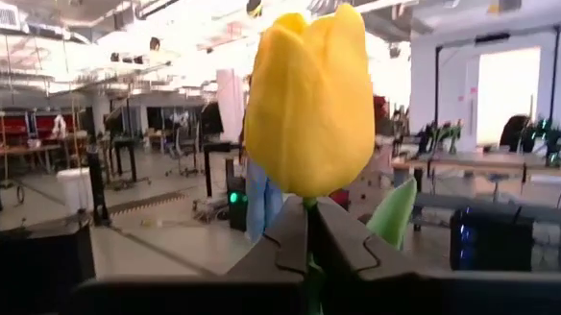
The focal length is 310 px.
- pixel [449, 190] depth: 10 feet
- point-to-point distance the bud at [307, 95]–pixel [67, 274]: 9 feet
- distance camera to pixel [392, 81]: 15 feet
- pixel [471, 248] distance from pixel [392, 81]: 9 feet
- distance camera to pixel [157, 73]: 17 feet
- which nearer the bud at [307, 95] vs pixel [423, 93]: the bud at [307, 95]
